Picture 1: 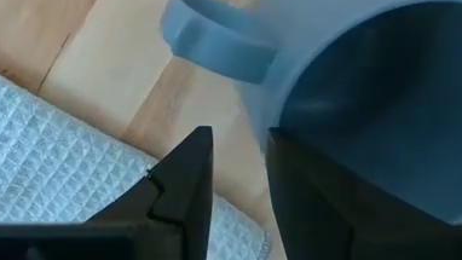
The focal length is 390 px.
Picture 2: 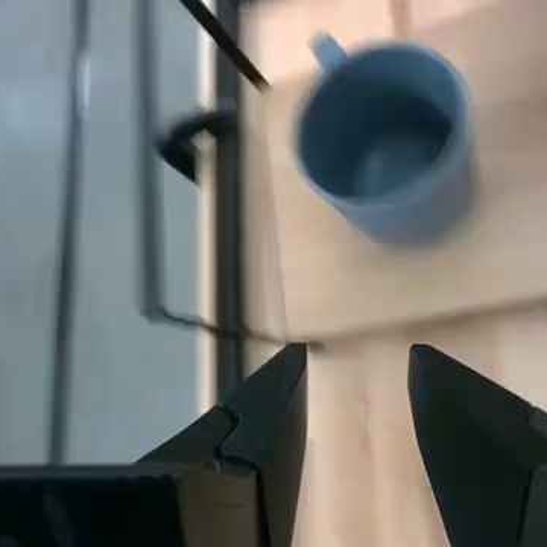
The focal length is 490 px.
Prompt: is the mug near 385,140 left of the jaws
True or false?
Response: False.

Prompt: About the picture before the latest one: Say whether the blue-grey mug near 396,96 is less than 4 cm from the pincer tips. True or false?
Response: False.

